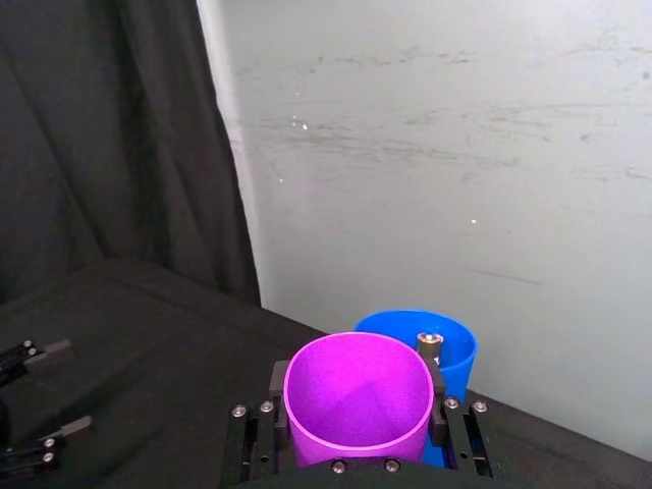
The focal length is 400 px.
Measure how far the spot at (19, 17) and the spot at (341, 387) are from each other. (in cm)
~72.7 cm
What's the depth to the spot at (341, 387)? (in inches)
The spot at (341, 387) sits about 6.5 in away.
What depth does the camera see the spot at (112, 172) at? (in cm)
Looks like 72.9 cm.
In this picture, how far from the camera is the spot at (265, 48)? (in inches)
About 28.6 in from the camera.
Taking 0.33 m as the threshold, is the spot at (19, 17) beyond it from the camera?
yes
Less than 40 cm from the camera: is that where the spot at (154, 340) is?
no
